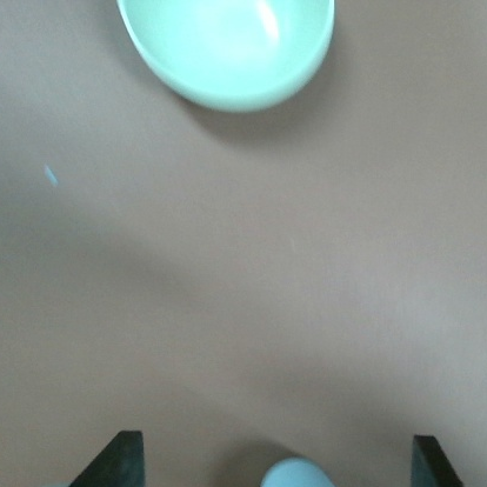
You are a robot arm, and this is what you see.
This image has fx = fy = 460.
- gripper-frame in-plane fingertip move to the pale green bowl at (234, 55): 4.2cm left; 21.2cm up.
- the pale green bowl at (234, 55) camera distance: 32.3cm.
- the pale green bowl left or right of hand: Left.
